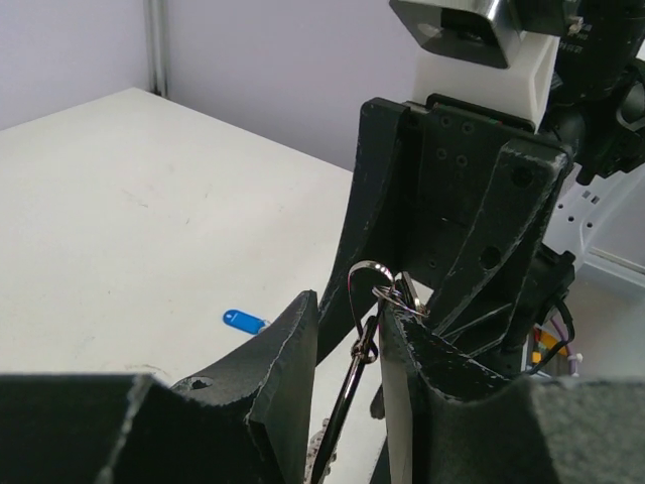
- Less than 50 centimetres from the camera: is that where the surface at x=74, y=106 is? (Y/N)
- N
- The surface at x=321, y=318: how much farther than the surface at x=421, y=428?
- 13.1 centimetres
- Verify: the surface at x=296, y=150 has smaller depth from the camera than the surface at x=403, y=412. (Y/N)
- N
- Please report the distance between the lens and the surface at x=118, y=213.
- 59.8 centimetres
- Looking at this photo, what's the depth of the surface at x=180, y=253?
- 55.9 centimetres
